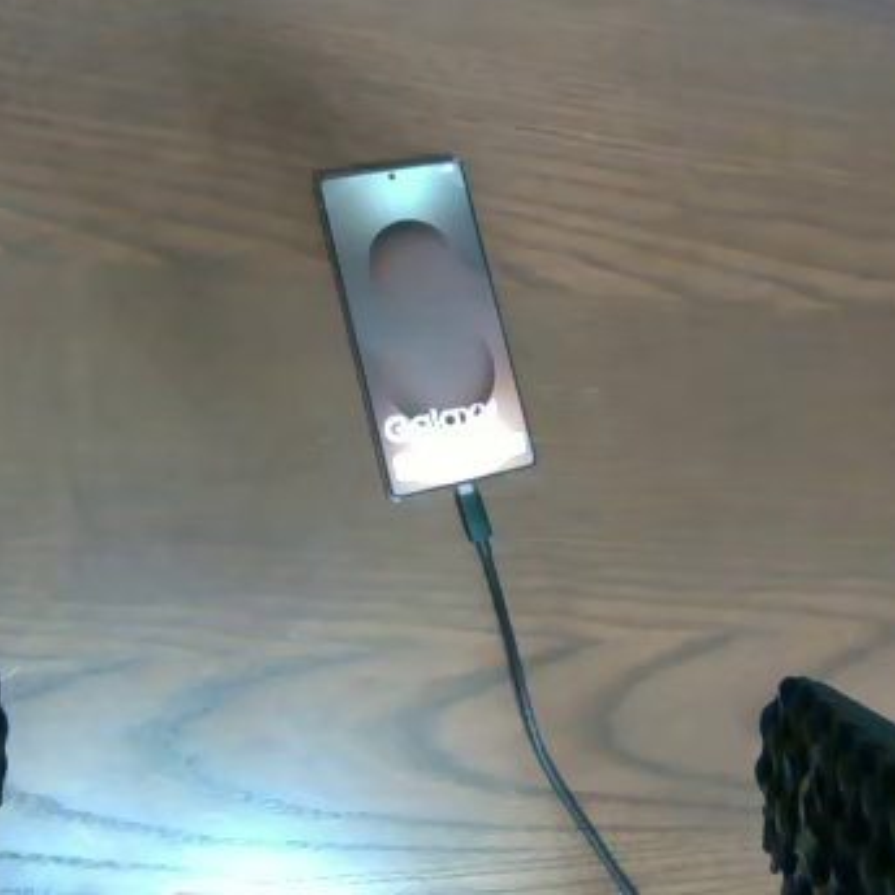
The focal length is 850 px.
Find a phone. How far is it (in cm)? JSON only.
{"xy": [404, 240], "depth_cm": 42.2}
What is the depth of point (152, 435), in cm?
38.7
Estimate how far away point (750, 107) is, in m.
0.49
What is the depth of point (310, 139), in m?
0.43
